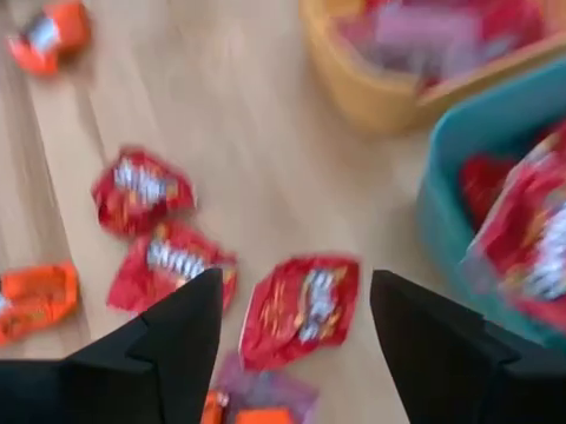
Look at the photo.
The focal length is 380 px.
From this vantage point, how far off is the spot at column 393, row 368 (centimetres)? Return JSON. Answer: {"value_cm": 9.3}
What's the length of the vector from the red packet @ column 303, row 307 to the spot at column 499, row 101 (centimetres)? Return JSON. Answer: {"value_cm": 15.6}
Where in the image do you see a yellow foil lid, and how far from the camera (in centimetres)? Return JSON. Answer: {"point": null, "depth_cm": null}
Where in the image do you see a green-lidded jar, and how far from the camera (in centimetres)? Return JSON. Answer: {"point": null, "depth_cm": null}
